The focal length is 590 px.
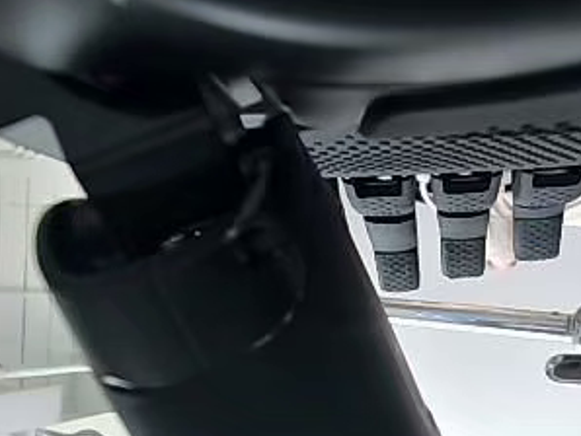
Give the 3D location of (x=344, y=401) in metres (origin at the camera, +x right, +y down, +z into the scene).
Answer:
(0.006, 0.020, 0.061)

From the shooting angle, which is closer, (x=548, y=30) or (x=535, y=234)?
(x=548, y=30)

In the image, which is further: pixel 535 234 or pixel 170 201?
pixel 535 234

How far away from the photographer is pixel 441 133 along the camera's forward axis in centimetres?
6.5

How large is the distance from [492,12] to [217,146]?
2.7cm

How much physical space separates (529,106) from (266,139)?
0.03 m

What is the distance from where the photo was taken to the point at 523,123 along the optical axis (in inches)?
2.42

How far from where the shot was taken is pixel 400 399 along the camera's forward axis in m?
0.06

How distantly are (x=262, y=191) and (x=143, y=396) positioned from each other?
2.5cm

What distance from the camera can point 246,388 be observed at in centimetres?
6.0

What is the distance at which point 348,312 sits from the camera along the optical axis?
0.06m

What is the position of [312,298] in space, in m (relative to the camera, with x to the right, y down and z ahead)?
(0.002, 0.008, 0.060)

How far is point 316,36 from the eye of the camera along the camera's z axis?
52mm

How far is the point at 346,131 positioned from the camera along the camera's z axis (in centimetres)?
6.7

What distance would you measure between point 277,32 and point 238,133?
0.01 metres

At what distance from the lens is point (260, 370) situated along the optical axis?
2.34 inches

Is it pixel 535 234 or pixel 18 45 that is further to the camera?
pixel 535 234

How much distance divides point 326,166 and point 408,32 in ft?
0.13

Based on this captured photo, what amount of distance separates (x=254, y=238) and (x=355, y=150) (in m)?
0.03

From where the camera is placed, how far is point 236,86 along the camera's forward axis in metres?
0.06

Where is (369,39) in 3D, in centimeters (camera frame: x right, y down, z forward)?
(0.7, -1.5, 5.2)
